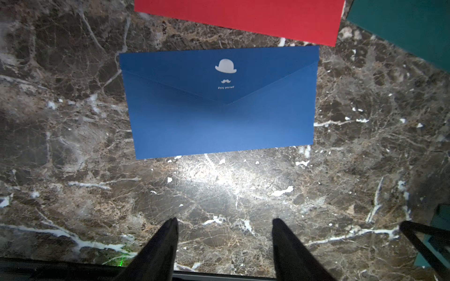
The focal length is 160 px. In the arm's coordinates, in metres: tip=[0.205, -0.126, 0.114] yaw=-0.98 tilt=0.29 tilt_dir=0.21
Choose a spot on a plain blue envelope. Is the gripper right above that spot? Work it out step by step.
Plain blue envelope: at (230, 100)
Spot straight below the gripper: (211, 161)
Error right in the picture ≈ 0.021 m
Error up in the picture ≈ 0.070 m
Picture right, in the arm's axes = (cos(yaw), sin(yaw)) = (cos(-0.98), sin(-0.98)) = (0.557, -0.830)
Picture up, in the arm's axes = (-sin(yaw), cos(yaw)) = (0.830, 0.557)
Move = error right × picture right + error up × picture up = 0.021 × (0.557, -0.830) + 0.070 × (0.830, 0.557) = (0.070, 0.022) m
Goal = tip + move = (0.205, -0.126) + (0.070, 0.022) = (0.275, -0.104) m
Length of the move = √(0.070² + 0.022²) = 0.073 m
Lined up (within 0.02 m)? 0.073 ≥ 0.02, so no
